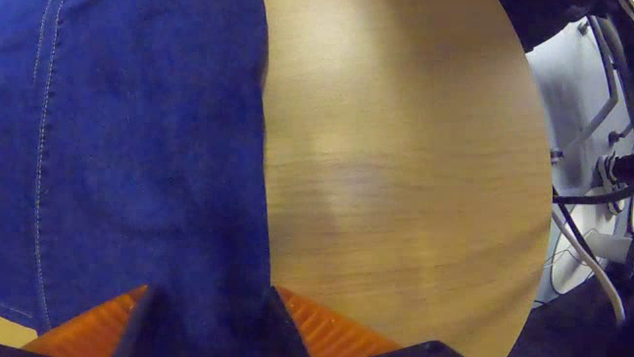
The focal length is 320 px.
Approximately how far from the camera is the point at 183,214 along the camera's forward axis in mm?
145

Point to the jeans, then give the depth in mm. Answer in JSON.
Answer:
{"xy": [107, 87], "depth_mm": 145}

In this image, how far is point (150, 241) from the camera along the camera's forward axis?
144 mm

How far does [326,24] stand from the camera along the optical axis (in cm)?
15.5

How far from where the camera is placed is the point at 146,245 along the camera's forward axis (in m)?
0.14

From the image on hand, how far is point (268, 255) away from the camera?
0.15 meters

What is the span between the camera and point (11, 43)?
0.14 metres

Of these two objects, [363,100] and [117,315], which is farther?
[363,100]

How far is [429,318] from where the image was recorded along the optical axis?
6.07 inches

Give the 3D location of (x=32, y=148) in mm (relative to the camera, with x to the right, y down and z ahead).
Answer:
(-178, -19, 138)

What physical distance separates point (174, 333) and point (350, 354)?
0.11m

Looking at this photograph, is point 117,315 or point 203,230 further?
point 203,230

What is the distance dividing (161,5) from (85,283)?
200 mm

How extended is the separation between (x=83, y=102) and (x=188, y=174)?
0.289ft

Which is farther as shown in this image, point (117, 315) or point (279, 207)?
point (279, 207)

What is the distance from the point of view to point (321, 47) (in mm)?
155

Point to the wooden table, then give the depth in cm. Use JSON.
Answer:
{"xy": [401, 117], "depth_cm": 15.5}

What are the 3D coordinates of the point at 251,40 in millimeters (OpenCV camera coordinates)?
(-31, -84, 151)

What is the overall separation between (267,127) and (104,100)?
0.324ft
